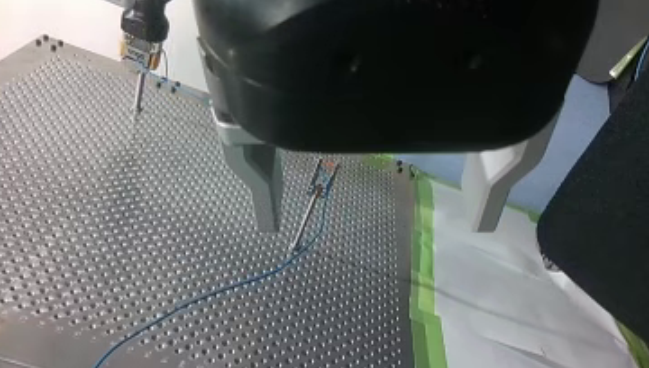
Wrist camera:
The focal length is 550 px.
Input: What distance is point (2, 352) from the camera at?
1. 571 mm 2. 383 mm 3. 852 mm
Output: 1. 571 mm
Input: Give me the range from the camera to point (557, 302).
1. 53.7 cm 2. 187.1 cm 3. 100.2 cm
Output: 3. 100.2 cm
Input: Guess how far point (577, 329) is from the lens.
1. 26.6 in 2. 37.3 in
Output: 2. 37.3 in
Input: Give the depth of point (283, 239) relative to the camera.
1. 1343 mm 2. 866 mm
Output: 2. 866 mm
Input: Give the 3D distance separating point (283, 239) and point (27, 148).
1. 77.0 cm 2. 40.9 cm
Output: 2. 40.9 cm
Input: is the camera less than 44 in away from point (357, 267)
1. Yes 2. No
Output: 1. Yes
